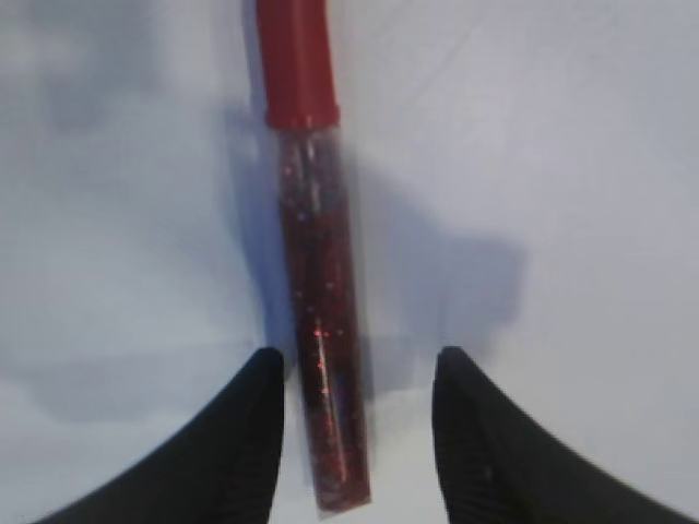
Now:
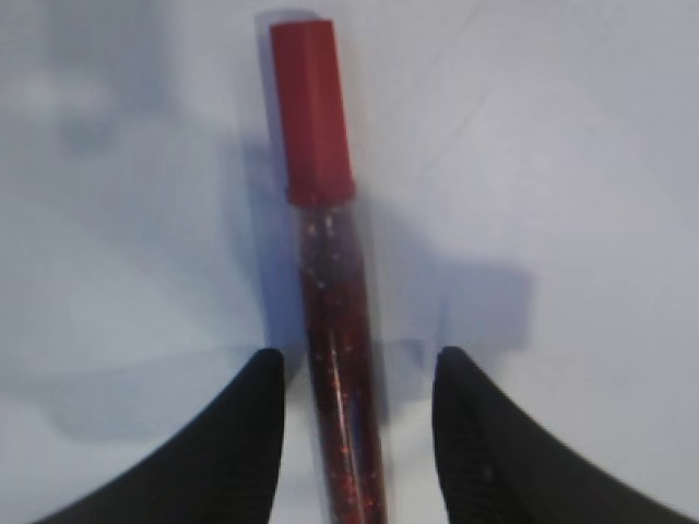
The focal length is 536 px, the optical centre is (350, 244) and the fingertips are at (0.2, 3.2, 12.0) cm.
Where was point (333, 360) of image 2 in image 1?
[314, 296]
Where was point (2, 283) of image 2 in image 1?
out of view
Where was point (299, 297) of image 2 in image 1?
[281, 241]
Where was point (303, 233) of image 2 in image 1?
[282, 159]
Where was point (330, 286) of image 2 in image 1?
[311, 218]
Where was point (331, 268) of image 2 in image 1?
[312, 198]
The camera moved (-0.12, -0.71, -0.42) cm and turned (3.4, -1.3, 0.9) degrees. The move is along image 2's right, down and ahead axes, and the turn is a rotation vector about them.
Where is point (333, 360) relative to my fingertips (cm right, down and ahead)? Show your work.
In image 1: (314, 296)
Lens distortion: small
With the camera's turn undone = (314, 296) rotated by (-3.4, 1.3, -0.9) degrees = (327, 329)
Parallax in y = 329 - 360 = -31 px
Pixels from centre = 329 - 244 = 85 px
Depth = (focal length · move down - pixels from centre · move ahead) / parallax = (536 · (-0.71) - 85 · (-0.42)) / (-31) = (-380.56 - (-35.7)) / (-31) = -344.86 / (-31) = 11.1 cm
Right of the camera = (x - centre x) · depth / focal length = (333 - 350) · 11.1 / 536 = -0.4 cm
Down from the camera = (y - centre y) · depth / focal length = (360 - 244) · 11.1 / 536 = 2.4 cm
Offset = (right, down, depth) - fingertips = (-0.4, 2.4, 11.1) - (0.2, 3.2, 12.0) = (-0.6, -0.8, -0.9) cm
Would closing now pinch that exact spot? maybe
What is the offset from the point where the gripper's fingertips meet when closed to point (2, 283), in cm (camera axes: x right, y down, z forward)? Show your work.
In image 1: out of view, so can't triangulate
Depth ≈ 11.2 cm
Right of the camera = (x - centre x) · depth / focal length = (2 - 350) · 11.2 / 536 = -7.3 cm
Down from the camera = (y - centre y) · depth / focal length = (283 - 244) · 11.2 / 536 = 0.8 cm
Offset = (right, down, depth) - fingertips = (-7.3, 0.8, 11.2) - (0.2, 3.2, 12.0) = (-7.5, -2.4, -0.8) cm
Would closing now pinch that exact spot? no
